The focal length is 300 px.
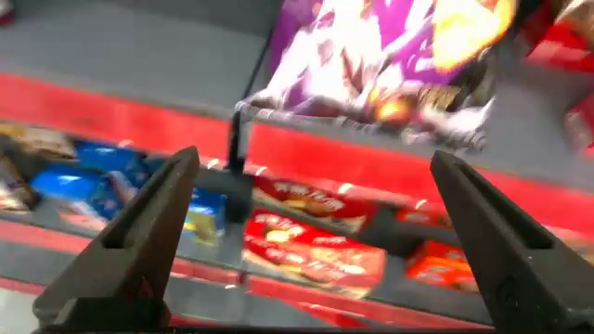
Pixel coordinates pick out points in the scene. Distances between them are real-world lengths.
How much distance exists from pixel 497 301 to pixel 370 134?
16.4cm

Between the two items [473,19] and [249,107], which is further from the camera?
[249,107]

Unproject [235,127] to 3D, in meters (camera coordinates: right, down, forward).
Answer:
(-0.046, -0.032, 0.238)

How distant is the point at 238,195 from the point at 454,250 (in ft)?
1.356

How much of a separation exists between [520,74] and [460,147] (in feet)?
0.519

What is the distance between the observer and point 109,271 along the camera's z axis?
0.069 metres

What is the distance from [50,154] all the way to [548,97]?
782mm

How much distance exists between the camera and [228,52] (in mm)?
280

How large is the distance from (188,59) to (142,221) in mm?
220

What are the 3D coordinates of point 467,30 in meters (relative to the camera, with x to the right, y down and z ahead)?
(0.107, -0.086, 0.187)

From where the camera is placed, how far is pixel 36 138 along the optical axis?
56.4cm

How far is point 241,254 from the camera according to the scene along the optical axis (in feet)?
1.829

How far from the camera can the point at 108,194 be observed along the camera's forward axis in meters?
0.511

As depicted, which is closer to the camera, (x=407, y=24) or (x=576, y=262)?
(x=576, y=262)

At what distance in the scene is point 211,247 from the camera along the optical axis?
55.9 centimetres

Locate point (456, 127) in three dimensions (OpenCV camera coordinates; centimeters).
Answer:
(11.6, -3.0, 21.7)

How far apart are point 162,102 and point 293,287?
16.49 inches

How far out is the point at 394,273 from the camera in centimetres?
57.7

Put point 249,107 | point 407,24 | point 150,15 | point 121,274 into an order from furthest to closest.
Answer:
point 150,15
point 249,107
point 407,24
point 121,274

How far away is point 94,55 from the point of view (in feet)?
0.841

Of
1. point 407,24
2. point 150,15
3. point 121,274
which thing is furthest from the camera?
point 150,15

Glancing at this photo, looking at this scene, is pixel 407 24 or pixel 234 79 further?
pixel 234 79

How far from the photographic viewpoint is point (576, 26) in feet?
0.992
